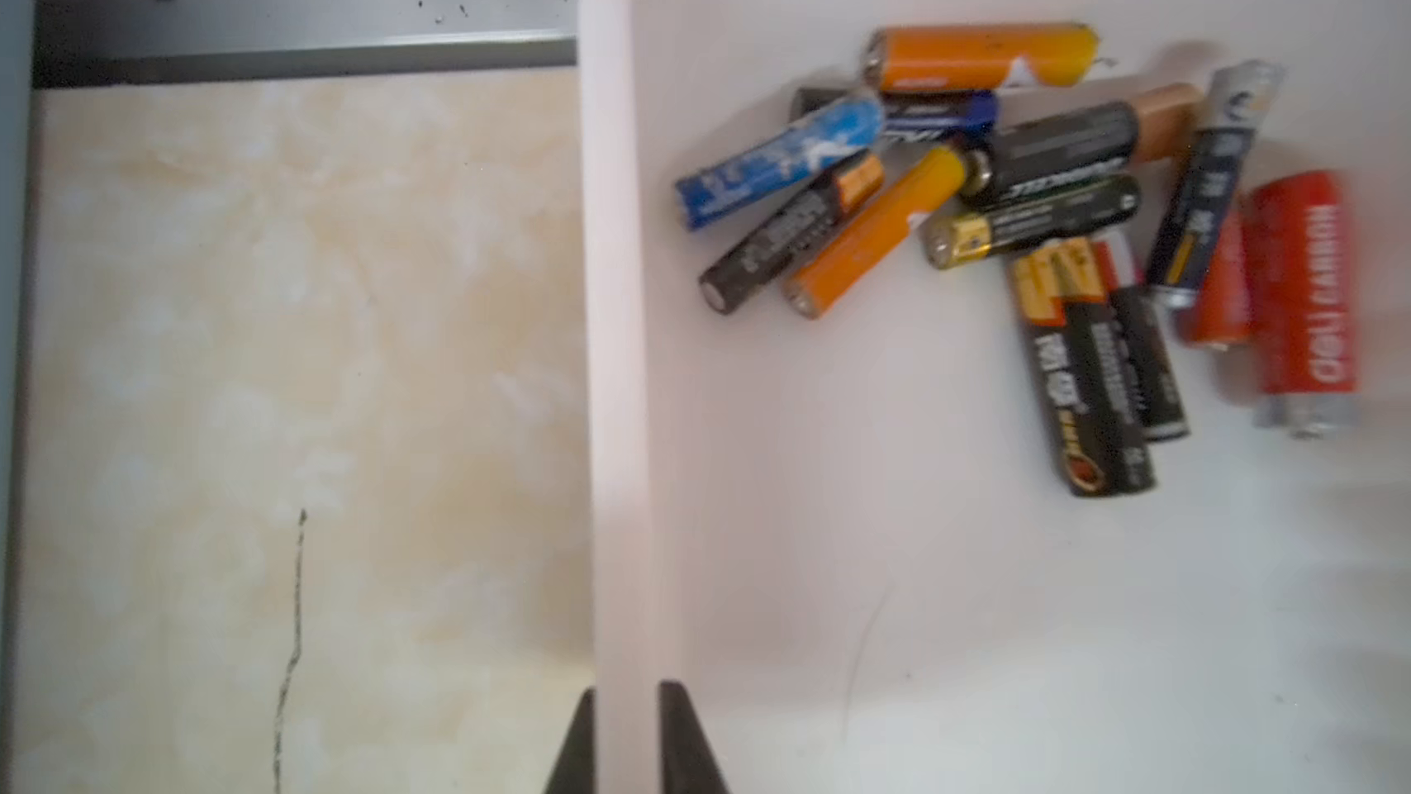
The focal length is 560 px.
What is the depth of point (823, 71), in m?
0.13
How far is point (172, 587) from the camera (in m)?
0.12
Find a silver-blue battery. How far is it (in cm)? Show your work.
Pixel: (845, 125)
Opposite edges: (682, 209), (884, 107)
Apparent size = √((884 − 682)² + (209 − 107)²) = 226 px
Actual size ≈ 4.6 cm
Distance from the camera = focal length × actual size / apparent size = 560 × 4.6 / 226 = 11.4 cm
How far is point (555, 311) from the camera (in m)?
0.13
